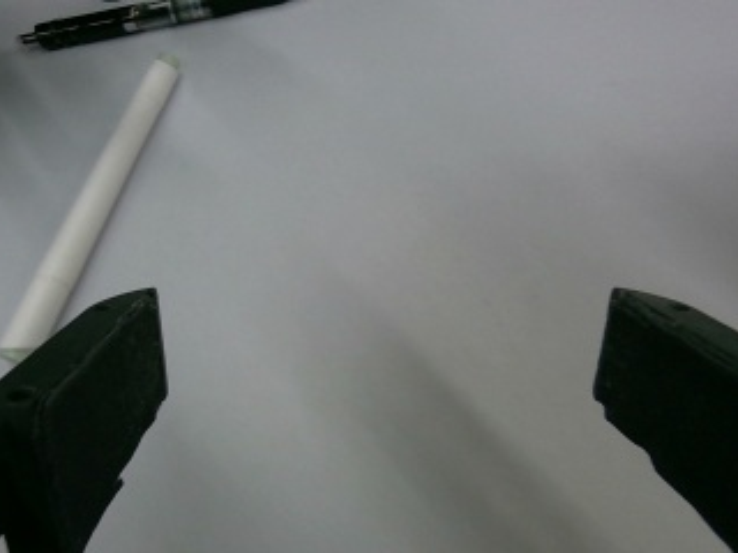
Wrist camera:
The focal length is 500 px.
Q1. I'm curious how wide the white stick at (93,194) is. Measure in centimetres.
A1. 1.3 centimetres

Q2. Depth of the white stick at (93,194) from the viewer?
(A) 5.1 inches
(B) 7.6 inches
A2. (B)

